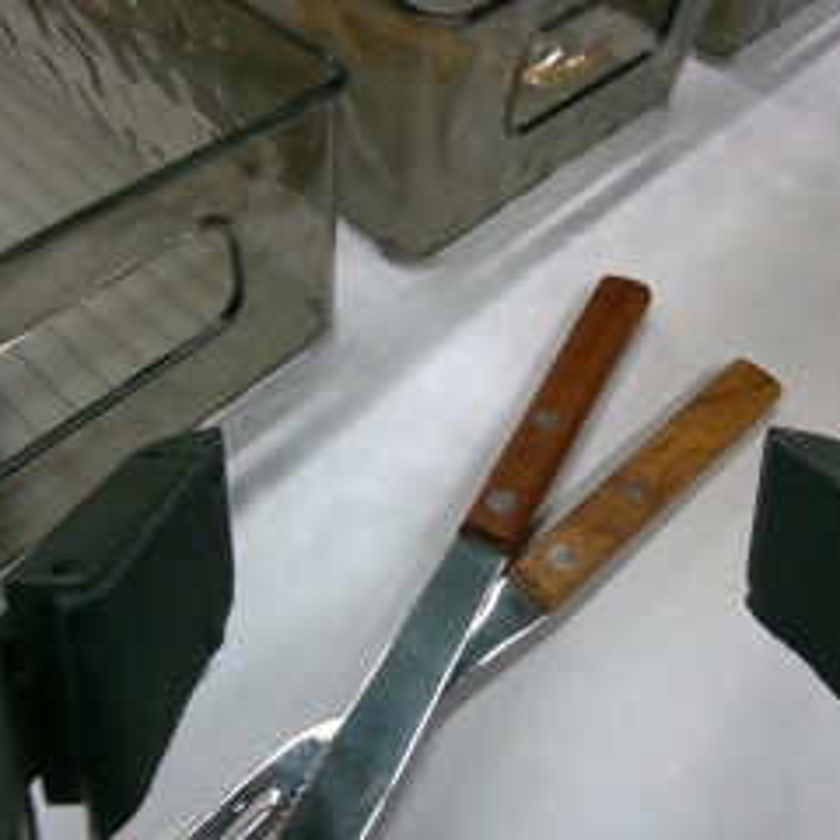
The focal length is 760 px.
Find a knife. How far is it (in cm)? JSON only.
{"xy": [341, 803], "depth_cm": 14.1}
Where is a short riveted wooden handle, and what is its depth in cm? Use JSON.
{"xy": [498, 519], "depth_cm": 17.0}
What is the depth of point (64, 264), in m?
0.123
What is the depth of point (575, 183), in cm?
25.9
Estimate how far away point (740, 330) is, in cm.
22.9
